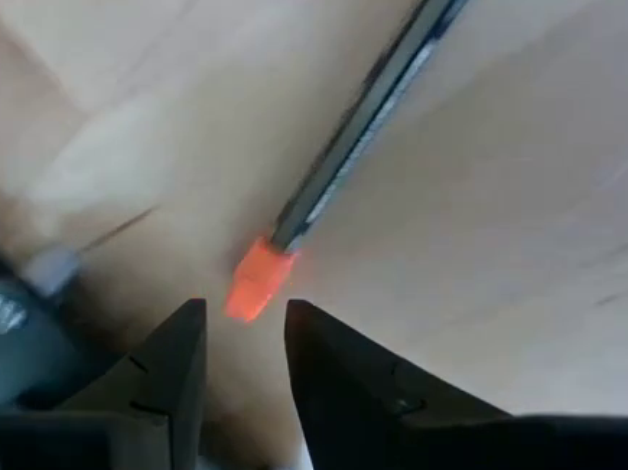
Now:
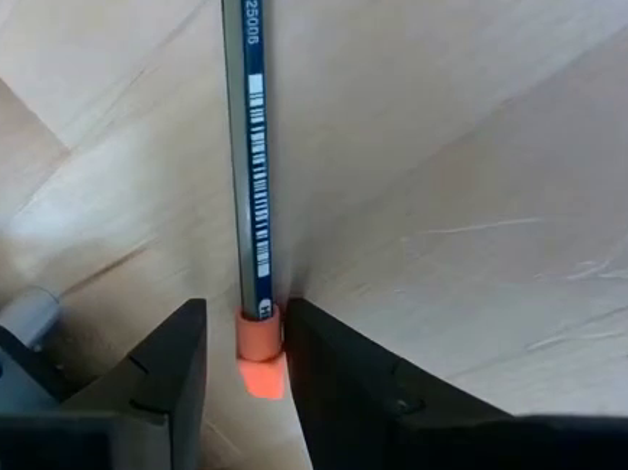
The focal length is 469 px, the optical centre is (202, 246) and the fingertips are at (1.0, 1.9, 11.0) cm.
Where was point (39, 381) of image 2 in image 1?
[59, 329]
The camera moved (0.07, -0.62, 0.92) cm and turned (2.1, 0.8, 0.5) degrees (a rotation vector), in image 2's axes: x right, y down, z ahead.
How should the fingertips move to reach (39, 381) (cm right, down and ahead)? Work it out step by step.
Match in image 1: (59, 329)
Lens distortion: small
Corrected for the turn = (59, 329) rotated by (-2.1, -0.8, -0.5) degrees = (52, 349)
Disparity in y = 349 - 381 = -32 px
Pixels from centre = 349 - 246 = 103 px
Depth = (focal length × move down - pixels from centre × move ahead) / disparity = (469 × (-0.62) - 103 × 0.92) / (-32) = (-290.78 - 94.76) / (-32) = -385.54 / (-32) = 12.0 cm
Right of the camera = (x - centre x) × depth / focal length = (39 - 202) × 12.0 / 469 = -4.2 cm
Down from the camera = (y - centre y) × depth / focal length = (381 - 246) × 12.0 / 469 = 3.5 cm
Offset = (right, down, depth) - fingertips = (-4.2, 3.5, 12.0) - (1.0, 1.9, 11.0) = (-5.2, 1.6, 1.0) cm
Between the fingers? no
